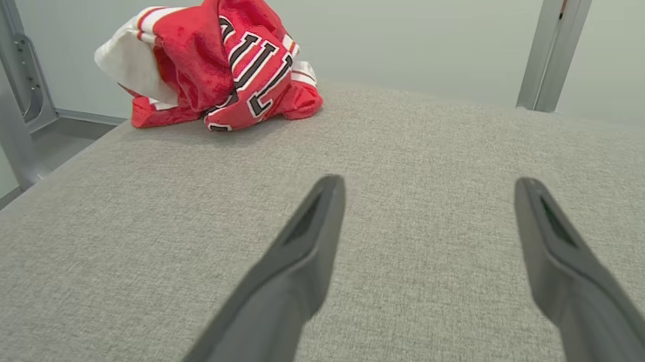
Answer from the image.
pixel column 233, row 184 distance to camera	31 centimetres.
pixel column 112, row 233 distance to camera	28 centimetres.
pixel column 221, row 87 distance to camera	34 centimetres.
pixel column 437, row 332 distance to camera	21 centimetres.
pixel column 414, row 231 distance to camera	26 centimetres.
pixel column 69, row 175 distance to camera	35 centimetres.
